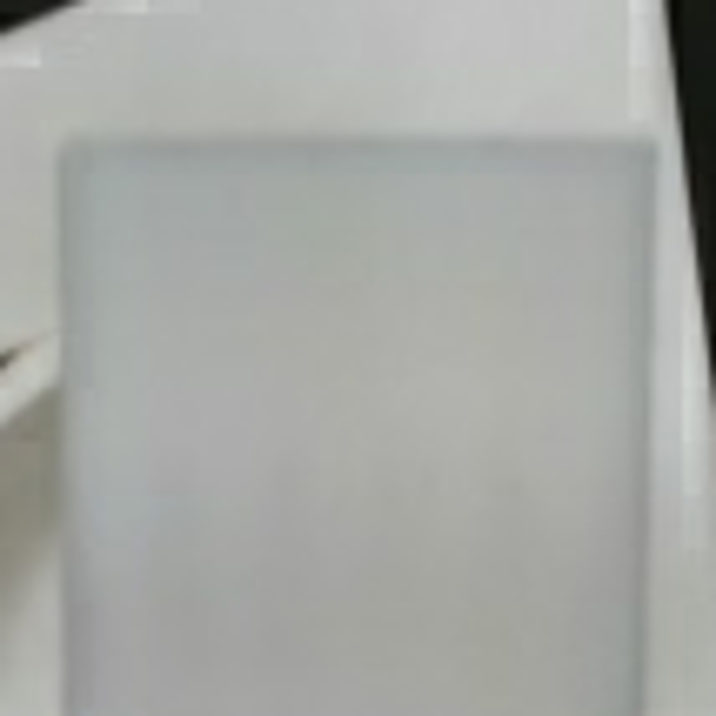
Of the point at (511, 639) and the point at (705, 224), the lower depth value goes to the point at (511, 639).
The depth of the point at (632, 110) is 127 millimeters.
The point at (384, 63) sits 124 millimeters from the camera.
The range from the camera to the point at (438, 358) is 102 millimeters.
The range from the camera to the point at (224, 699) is 103 millimeters.
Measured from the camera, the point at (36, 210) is 121 millimeters away.
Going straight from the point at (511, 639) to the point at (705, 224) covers 71 millimeters.
